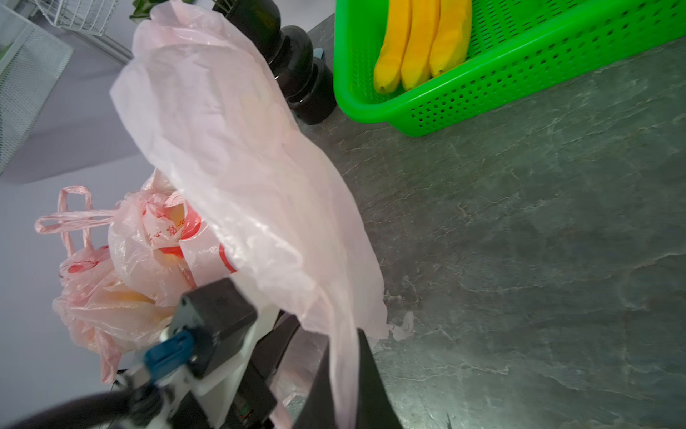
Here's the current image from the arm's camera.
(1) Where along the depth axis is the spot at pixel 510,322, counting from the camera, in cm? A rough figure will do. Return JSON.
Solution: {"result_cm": 19}
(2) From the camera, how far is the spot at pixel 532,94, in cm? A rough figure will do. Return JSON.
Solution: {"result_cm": 23}
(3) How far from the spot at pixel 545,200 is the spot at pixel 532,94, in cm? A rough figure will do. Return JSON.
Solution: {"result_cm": 10}
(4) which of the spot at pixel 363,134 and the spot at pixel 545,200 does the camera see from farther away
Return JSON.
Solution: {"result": "spot at pixel 363,134"}
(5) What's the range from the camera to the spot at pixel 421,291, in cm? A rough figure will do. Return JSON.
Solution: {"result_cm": 24}
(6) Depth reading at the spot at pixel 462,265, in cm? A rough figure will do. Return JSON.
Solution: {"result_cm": 23}
